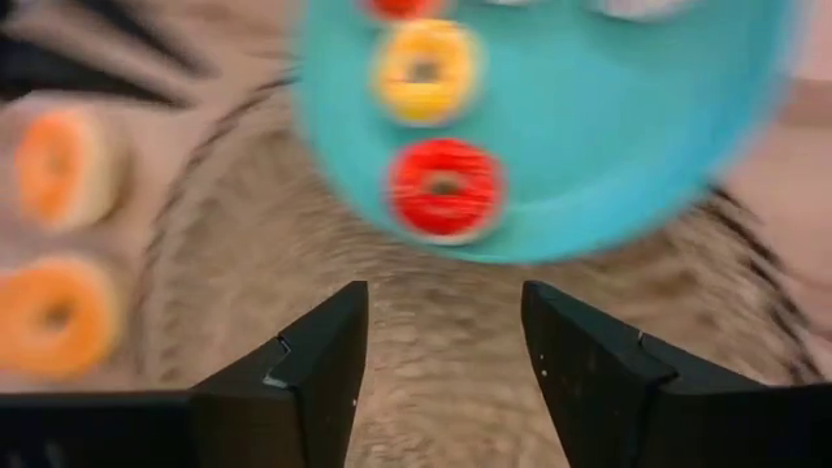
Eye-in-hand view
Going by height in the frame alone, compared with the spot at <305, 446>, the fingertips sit higher.
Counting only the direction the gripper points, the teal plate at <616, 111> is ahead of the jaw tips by 8.7 cm.
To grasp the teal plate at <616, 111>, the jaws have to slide right.
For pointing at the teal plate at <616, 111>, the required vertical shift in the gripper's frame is up.
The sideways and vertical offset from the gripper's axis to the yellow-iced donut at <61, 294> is 24.1 cm left and 7.9 cm down.
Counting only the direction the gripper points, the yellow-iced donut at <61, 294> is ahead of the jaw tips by 14.5 cm.
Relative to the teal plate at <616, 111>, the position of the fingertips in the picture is lower.
